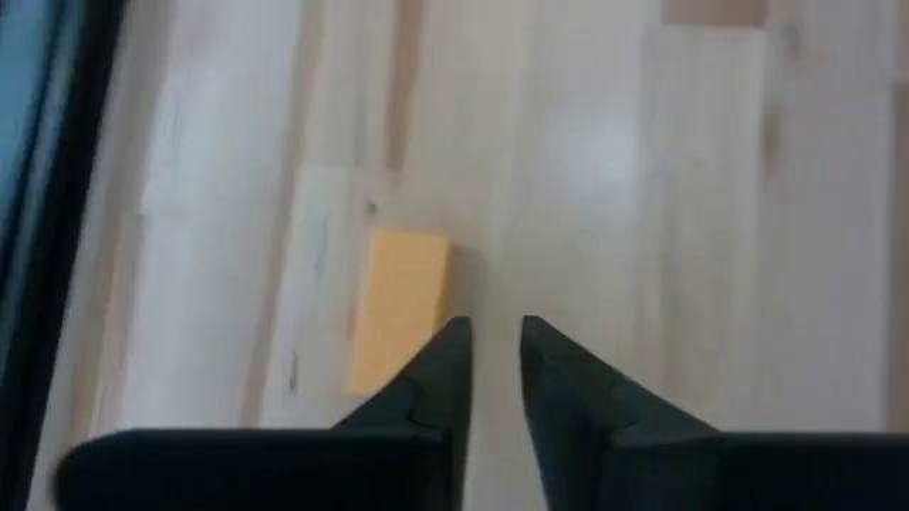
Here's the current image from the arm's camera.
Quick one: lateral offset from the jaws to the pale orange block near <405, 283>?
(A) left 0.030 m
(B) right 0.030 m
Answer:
A
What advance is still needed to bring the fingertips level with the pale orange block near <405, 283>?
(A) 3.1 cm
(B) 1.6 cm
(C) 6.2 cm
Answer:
C
